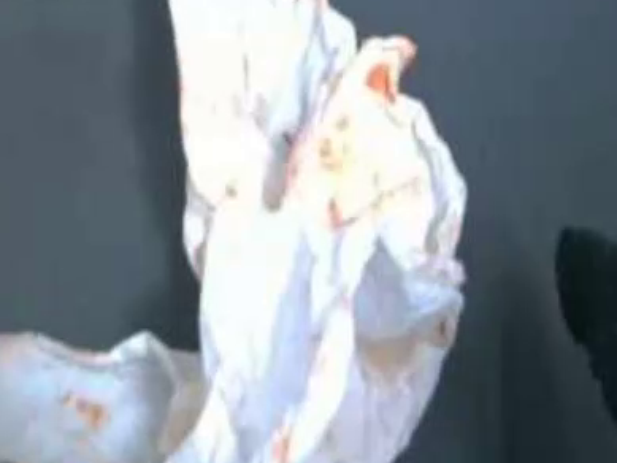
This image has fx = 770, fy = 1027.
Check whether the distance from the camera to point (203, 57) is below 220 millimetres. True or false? true
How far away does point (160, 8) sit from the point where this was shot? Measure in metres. approximately 0.145 metres
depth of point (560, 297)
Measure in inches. approximately 4.9 inches
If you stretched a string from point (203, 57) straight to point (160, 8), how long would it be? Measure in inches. approximately 1.1 inches
